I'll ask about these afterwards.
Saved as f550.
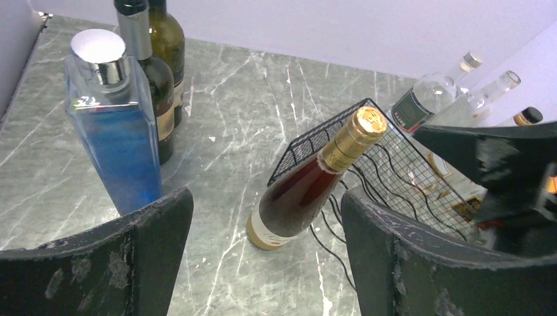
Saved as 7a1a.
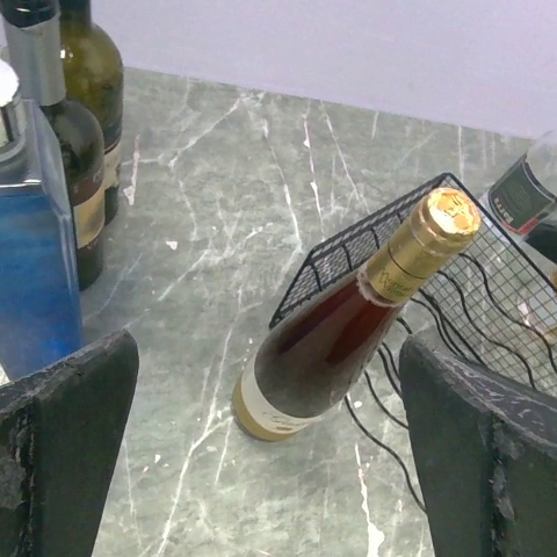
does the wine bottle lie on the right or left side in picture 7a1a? left
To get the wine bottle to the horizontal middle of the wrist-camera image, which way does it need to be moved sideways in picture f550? right
